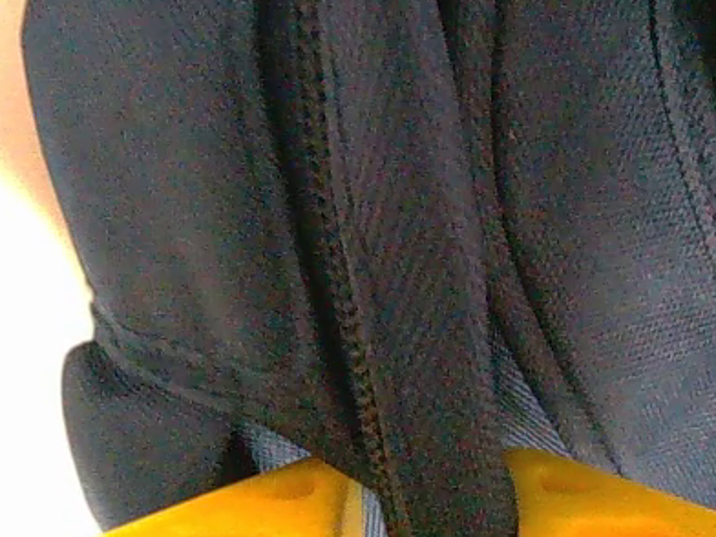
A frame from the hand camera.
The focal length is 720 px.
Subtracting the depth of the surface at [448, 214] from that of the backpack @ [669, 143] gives 0.9 inches.
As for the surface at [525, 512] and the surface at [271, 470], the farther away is the surface at [271, 470].
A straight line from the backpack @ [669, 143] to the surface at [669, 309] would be 1.0 inches long.
